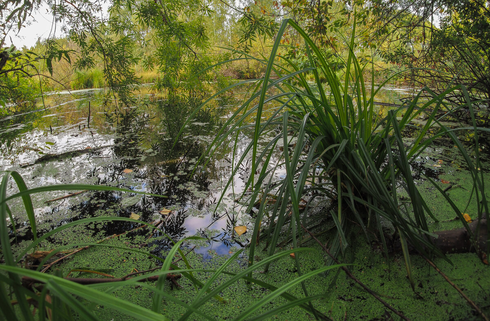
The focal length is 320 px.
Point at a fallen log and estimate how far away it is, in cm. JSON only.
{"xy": [64, 154], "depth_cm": 370.5}
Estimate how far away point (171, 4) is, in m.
5.032
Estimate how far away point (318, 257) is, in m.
1.937
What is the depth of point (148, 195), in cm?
278.4
